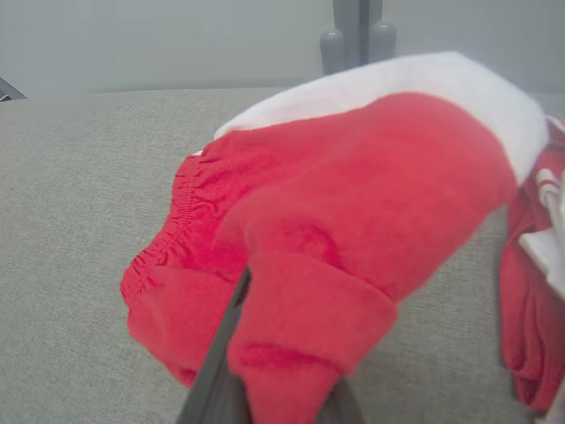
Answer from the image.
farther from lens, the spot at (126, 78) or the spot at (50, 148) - the spot at (126, 78)
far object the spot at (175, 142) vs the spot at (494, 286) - the spot at (175, 142)
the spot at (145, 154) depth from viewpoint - 26.0 cm
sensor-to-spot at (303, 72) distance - 49.5 cm
